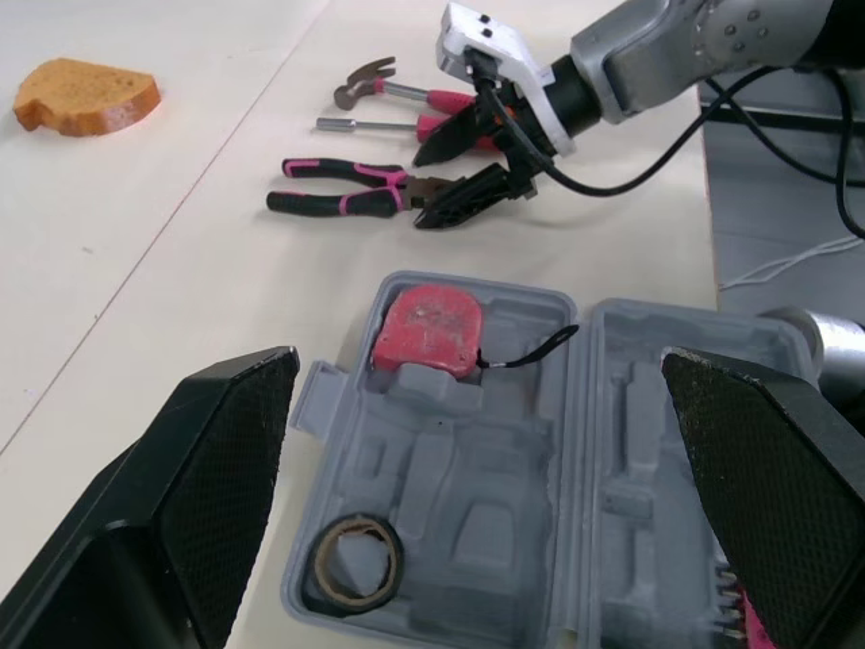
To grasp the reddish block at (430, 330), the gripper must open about 0.056 m.
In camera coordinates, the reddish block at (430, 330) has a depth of 0.304 m.
